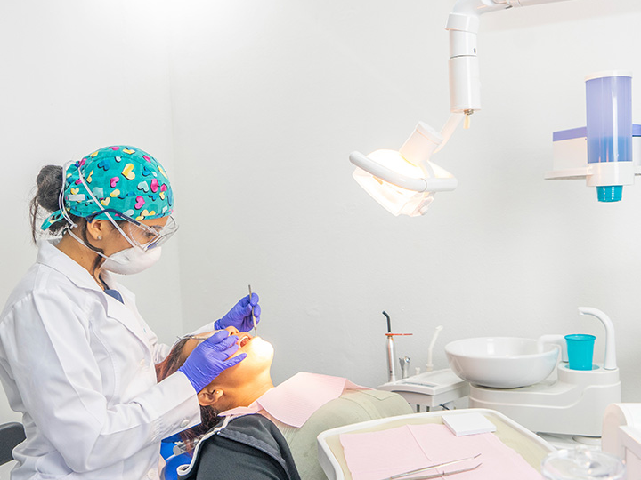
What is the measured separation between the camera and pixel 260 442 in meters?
1.35

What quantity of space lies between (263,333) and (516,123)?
1.27 m

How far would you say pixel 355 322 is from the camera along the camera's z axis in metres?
2.35

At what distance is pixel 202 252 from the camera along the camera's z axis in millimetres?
2602

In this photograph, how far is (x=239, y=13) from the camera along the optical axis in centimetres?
251

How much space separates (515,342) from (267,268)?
106 cm

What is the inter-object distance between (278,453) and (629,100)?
1.23m

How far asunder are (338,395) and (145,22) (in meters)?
1.70

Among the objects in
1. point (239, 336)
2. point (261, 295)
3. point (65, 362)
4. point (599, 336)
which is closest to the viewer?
point (65, 362)

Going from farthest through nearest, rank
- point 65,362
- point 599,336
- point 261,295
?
1. point 261,295
2. point 599,336
3. point 65,362

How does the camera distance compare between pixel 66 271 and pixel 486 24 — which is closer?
pixel 66 271

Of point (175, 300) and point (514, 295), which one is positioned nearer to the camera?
point (514, 295)

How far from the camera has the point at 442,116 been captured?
2.19 m

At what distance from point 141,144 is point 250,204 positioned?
1.58ft

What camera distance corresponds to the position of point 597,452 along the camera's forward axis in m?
0.73

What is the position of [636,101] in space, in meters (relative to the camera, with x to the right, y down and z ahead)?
(0.98, -0.43, 1.87)

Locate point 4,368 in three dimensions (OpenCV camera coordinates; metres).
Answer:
(-0.64, 0.26, 1.27)

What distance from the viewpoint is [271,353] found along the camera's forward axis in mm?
1669

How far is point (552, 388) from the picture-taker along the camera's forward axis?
1.66 metres

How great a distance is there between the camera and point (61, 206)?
53.1 inches

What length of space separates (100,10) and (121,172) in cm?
118

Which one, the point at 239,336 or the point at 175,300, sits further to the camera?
the point at 175,300

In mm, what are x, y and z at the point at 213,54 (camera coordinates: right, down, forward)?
(-440, -763, 2561)
